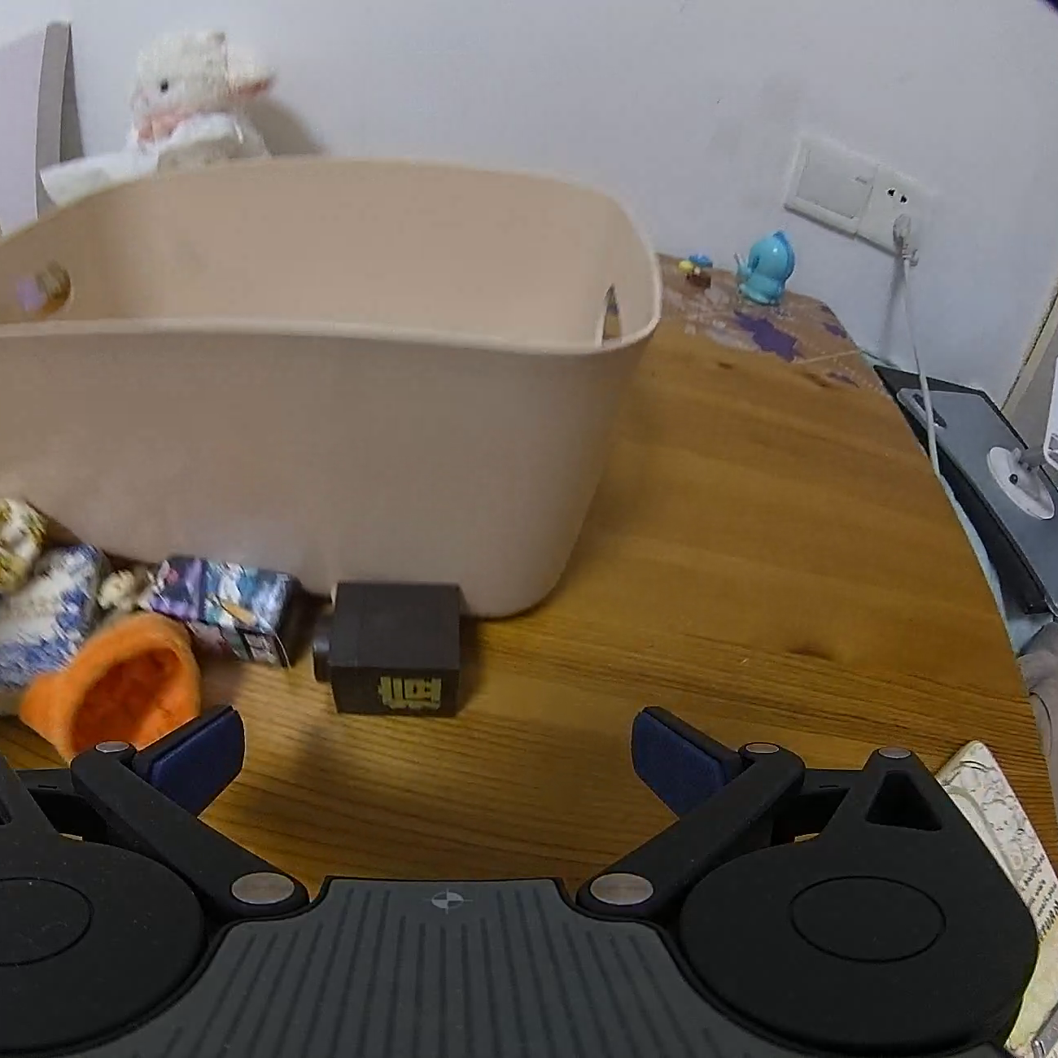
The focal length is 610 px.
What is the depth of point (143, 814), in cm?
7.0
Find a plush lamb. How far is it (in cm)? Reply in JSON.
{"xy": [190, 97], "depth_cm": 37.8}
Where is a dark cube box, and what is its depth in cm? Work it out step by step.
Location: (396, 649)
Endpoints: (386, 714), (389, 582)
Apparent span = sqrt((389 - 386)^2 + (714 - 582)^2) = 132 px
Physical span: about 4.2 cm
Depth = focal length * physical span / apparent span = 610 * 4.2 / 132 = 19.4 cm
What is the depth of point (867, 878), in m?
0.050
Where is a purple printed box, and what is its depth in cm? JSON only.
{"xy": [227, 607], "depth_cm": 19.3}
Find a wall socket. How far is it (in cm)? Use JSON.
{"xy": [859, 183], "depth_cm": 40.0}
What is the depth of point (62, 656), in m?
0.177
